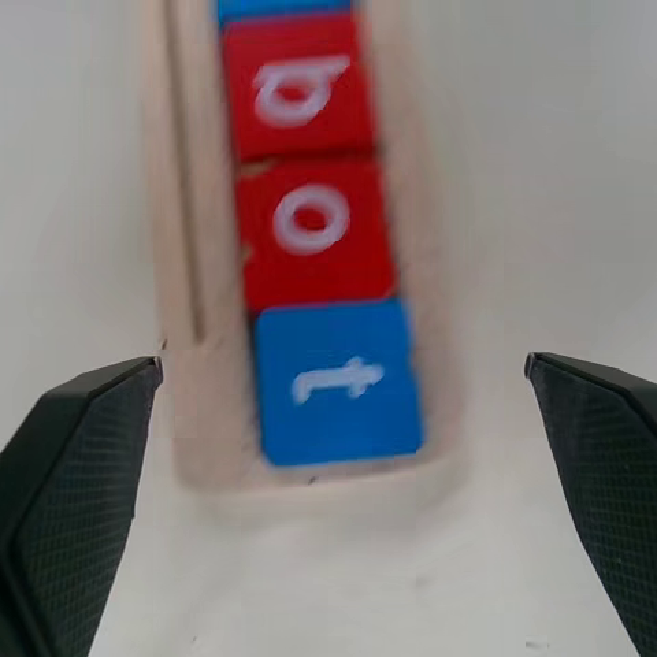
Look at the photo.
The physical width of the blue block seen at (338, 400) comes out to 30 mm.
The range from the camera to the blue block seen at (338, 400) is 105 mm.
